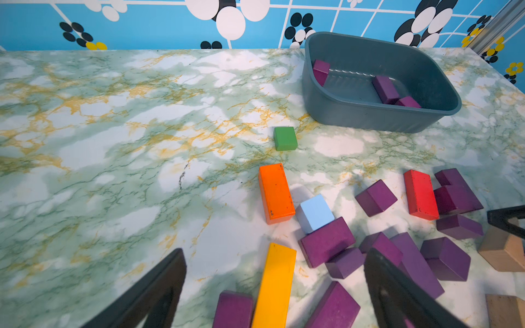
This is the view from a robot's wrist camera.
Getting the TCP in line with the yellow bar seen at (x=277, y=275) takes 1 cm to the right and 9 cm down.
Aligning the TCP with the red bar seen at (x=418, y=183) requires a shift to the right.
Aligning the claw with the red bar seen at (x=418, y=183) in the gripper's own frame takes 21 cm to the right and 6 cm down.
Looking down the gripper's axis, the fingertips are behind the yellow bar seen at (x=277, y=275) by 5 cm.
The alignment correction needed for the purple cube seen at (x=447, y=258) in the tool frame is 19 cm to the right and 10 cm down.
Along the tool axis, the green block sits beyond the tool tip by 18 cm.
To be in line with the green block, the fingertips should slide 2 cm to the right.
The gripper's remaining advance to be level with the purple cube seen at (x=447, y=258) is 7 cm.
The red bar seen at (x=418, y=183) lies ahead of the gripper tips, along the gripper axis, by 15 cm.
